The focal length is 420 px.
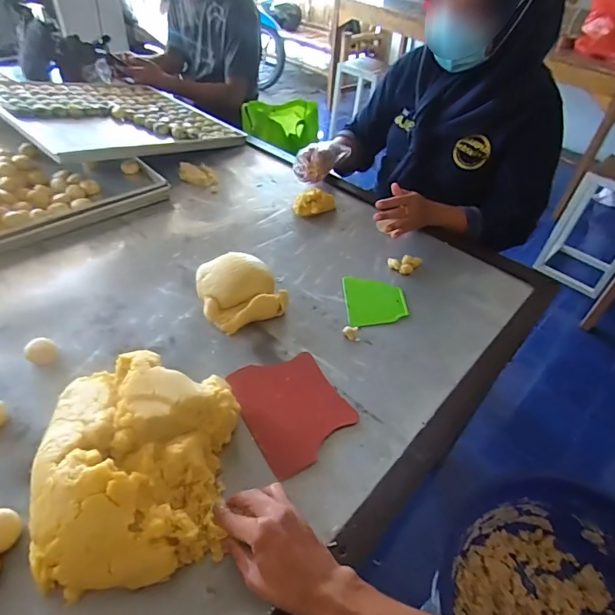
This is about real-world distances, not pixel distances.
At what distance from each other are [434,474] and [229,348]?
87.9 centimetres

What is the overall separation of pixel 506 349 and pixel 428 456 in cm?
66.3

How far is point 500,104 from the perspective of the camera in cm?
84.0

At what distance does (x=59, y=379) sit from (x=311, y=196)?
1.897 ft

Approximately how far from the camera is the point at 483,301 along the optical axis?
0.756 m

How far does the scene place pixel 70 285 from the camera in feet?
2.342

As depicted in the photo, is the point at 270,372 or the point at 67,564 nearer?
the point at 67,564

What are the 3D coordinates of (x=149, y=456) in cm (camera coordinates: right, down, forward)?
(-16.5, 15.6, 44.2)

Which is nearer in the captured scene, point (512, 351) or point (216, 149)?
point (512, 351)

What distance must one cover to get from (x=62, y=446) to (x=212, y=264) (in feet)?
1.162

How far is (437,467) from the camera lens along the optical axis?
4.038 ft

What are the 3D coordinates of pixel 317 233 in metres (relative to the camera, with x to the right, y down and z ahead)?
(0.021, -0.153, 0.873)

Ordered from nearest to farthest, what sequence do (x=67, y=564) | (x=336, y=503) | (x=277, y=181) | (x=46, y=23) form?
(x=67, y=564), (x=336, y=503), (x=277, y=181), (x=46, y=23)

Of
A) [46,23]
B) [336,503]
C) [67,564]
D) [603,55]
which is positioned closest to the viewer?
[67,564]

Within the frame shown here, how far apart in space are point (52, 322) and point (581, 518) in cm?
94.3

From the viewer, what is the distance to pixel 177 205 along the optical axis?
89.9cm

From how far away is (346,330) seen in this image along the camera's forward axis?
66.9 cm

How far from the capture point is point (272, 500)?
41.1 centimetres

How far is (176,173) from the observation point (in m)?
0.984

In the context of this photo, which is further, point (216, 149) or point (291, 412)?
point (216, 149)

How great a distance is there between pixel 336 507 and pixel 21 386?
1.463 ft

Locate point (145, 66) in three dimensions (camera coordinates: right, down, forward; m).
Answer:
(-0.507, -0.751, 1.312)

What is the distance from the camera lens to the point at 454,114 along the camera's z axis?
2.905 ft
